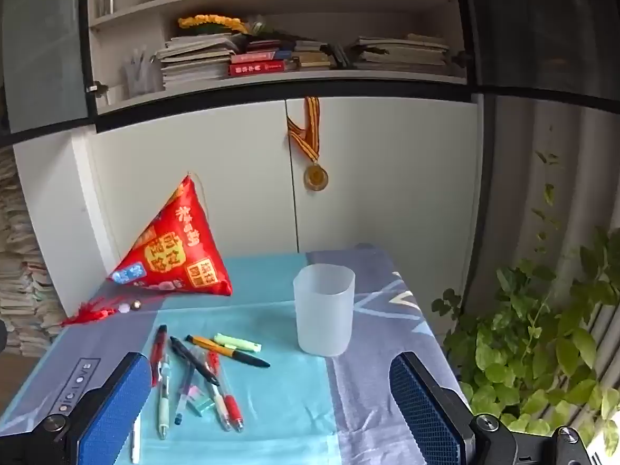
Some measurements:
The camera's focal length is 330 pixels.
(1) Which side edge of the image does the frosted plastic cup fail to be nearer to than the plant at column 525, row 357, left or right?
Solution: right
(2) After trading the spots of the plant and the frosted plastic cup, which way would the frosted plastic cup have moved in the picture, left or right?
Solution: right
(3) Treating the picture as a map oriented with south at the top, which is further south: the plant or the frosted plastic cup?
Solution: the frosted plastic cup
